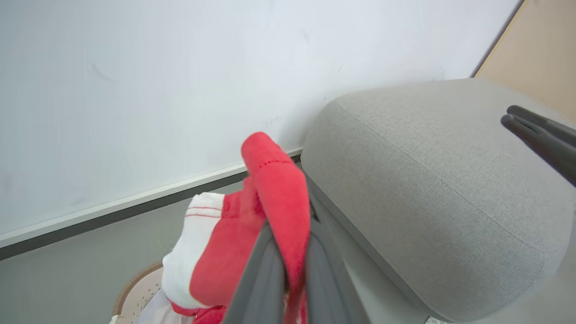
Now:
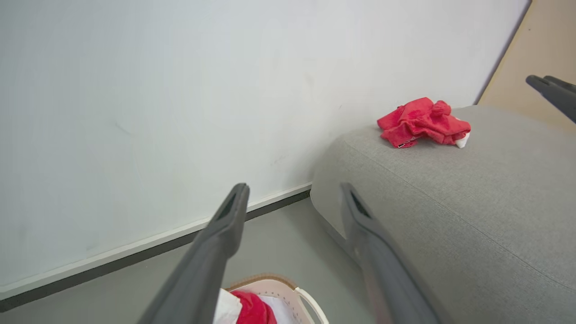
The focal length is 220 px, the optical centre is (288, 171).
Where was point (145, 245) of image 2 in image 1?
[136, 201]
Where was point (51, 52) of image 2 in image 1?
out of view
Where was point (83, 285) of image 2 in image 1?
[75, 237]
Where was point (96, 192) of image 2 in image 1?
[84, 144]
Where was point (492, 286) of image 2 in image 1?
[464, 243]
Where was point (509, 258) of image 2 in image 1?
[482, 219]
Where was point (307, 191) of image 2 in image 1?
[297, 156]
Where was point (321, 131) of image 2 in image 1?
[315, 94]
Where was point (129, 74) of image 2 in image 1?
[114, 15]
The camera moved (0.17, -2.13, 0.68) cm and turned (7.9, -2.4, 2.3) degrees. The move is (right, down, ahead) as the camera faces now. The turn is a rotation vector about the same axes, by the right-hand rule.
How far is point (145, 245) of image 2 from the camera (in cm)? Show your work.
Same point in image 1: (136, 201)
Lens distortion: small
Corrected for the turn = (136, 201) rotated by (-7.9, 2.4, -2.3) degrees = (147, 237)
Parallax in y = 237 - 245 = -8 px, too small to triangulate
Depth by eye ≈ 55.0 cm
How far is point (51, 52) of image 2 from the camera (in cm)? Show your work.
Same point in image 1: out of view, so can't triangulate
Depth by eye ≈ 29.5 cm
